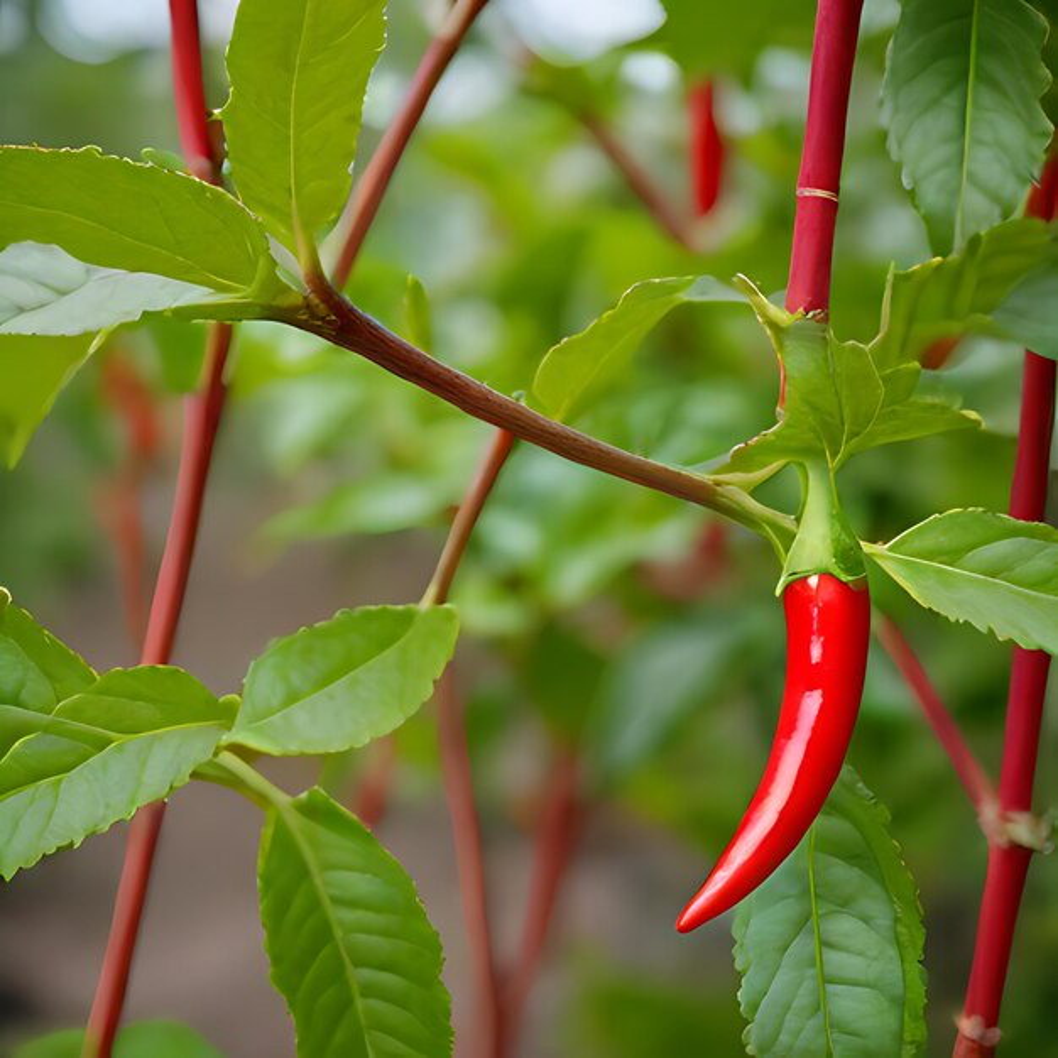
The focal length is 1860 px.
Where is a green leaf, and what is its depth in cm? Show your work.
Pixel: (840, 396)
Edges: (786, 389), (979, 419)
Span in the image = sqrt((979 - 786)^2 + (419 - 389)^2) = 195 px
True span: about 3.1 cm
Distance from the camera = focal length * true span / span in the image = 1860 * 3.1 / 195 = 29.6 cm
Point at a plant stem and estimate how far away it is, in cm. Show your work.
Pixel: (1021, 712)
Edges: (981, 1057), (1055, 164)
Span in the image = sqrt((1055 - 981)^2 + (1057 - 164)^2) = 896 px
True span: about 17.3 cm
Distance from the camera = focal length * true span / span in the image = 1860 * 17.3 / 896 = 35.9 cm
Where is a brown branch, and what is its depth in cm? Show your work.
Pixel: (523, 419)
Edges: (279, 318), (791, 536)
Span in the image = sqrt((791 - 279)^2 + (536 - 318)^2) = 556 px
True span: about 9.0 cm
Distance from the camera = focal length * true span / span in the image = 1860 * 9.0 / 556 = 30.1 cm
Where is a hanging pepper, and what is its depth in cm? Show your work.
Pixel: (805, 703)
Edges: (720, 913), (828, 470)
Span in the image = sqrt((828 - 720)^2 + (913 - 470)^2) = 456 px
True span: about 7.2 cm
Distance from the camera = focal length * true span / span in the image = 1860 * 7.2 / 456 = 29.4 cm
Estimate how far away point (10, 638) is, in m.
0.33
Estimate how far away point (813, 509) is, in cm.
29.8
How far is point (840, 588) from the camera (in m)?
0.29
